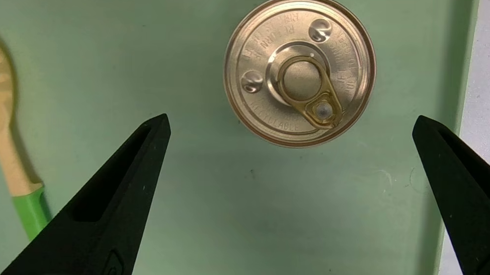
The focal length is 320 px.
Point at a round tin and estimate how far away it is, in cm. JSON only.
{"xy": [300, 56], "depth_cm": 14.4}
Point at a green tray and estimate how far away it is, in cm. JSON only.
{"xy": [289, 227], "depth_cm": 20.3}
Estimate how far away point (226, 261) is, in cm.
21.2
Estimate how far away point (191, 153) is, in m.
0.20
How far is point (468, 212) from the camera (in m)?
0.09
